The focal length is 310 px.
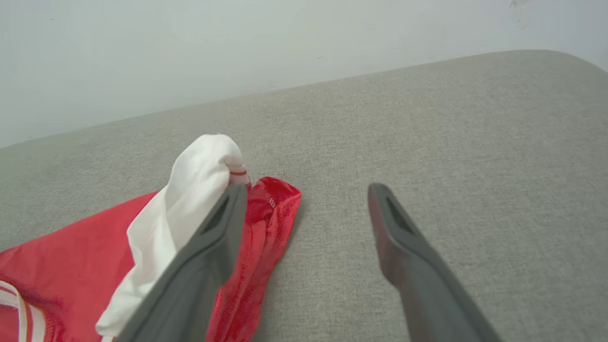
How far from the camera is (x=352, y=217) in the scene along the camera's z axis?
24.6 cm

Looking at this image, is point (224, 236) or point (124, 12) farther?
point (124, 12)

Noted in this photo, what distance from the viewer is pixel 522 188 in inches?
9.37

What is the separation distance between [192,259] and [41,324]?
0.756 ft

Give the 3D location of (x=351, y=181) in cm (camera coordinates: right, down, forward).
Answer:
(4.3, 0.9, 27.5)

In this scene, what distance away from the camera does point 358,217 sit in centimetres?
24.6

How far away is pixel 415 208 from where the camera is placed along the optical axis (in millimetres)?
244

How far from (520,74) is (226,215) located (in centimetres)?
42.2

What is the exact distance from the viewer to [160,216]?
0.606ft

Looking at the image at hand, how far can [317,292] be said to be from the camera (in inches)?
8.23

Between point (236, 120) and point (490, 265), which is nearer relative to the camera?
point (490, 265)

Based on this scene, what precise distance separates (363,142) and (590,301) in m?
0.208

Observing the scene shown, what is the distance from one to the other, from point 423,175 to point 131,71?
62.8 cm

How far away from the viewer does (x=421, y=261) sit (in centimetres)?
7.9

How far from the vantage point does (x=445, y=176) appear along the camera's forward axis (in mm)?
262

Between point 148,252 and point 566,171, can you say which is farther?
point 566,171

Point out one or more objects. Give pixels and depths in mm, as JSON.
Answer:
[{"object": "garment", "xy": [60, 266], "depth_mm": 232}]

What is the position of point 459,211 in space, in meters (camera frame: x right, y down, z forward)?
(0.119, 0.031, 0.234)
